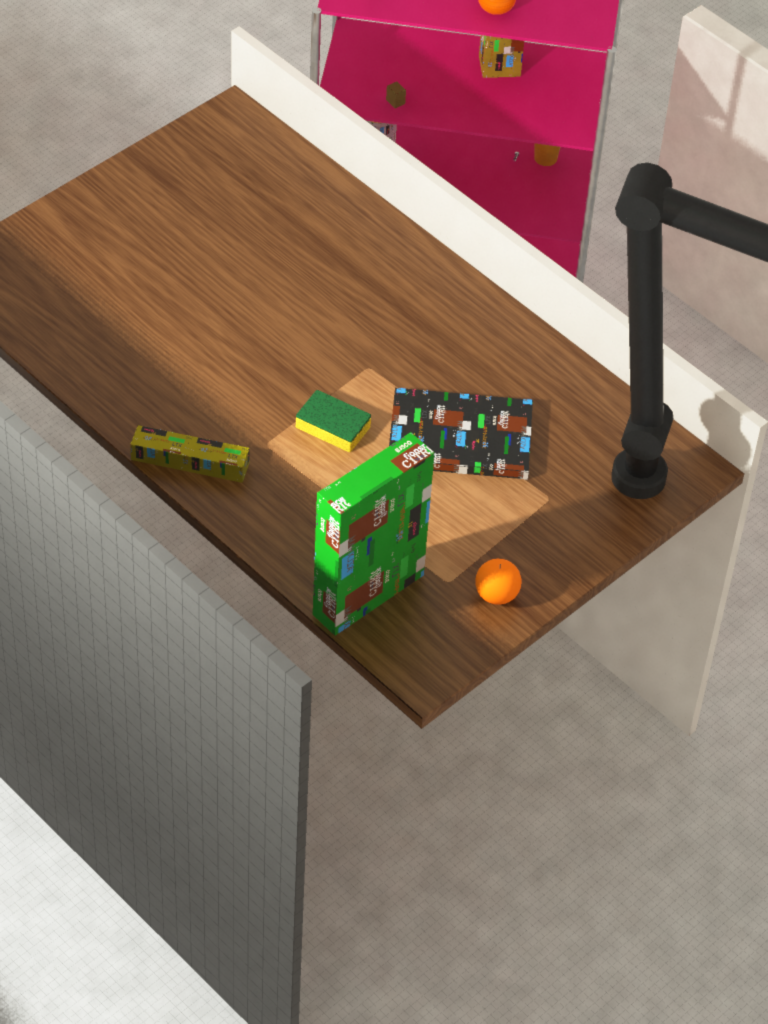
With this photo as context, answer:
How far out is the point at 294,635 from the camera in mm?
5206

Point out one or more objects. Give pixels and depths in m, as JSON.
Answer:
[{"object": "book", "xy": [467, 430], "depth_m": 4.506}, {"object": "box", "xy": [190, 453], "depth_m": 4.421}]

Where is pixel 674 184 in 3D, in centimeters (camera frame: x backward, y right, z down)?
(-563.8, 61.9, -69.8)

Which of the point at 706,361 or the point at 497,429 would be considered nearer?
the point at 497,429

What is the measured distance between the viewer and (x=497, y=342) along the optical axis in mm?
4670

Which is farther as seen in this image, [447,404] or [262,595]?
[262,595]

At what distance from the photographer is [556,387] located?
4.61 meters

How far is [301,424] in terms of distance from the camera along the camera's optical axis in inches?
177.32

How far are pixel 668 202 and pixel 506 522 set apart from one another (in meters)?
0.68

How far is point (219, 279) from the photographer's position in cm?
473.9

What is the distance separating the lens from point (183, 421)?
4520mm

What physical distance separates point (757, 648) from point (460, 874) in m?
0.81

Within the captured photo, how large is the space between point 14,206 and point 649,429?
2.11 metres

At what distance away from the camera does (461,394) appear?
455.8 cm

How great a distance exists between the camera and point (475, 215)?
469.8 cm

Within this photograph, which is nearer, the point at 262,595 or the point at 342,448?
the point at 342,448

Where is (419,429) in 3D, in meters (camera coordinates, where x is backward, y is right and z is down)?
(-4.502, 0.060, -0.140)

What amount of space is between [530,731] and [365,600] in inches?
37.11
